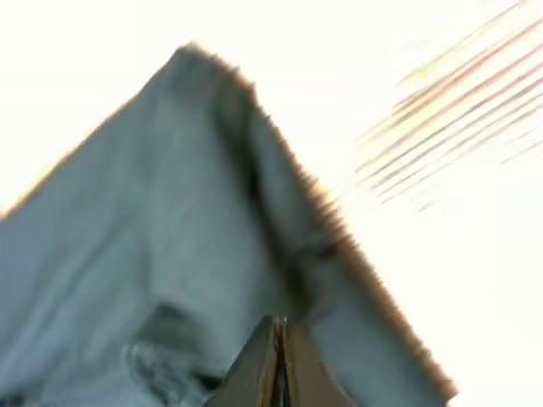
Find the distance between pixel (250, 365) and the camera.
About 6.6 centimetres.
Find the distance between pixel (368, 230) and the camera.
About 16.2 centimetres.
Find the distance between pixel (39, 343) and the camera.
About 25.3 centimetres.
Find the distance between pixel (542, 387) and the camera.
About 17.3 centimetres.
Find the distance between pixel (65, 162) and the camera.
About 18.8 centimetres.
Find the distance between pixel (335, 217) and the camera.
About 16.3 centimetres.
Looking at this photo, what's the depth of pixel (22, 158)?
About 19.4 centimetres.
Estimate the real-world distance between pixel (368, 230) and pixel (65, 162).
About 15.4 centimetres.
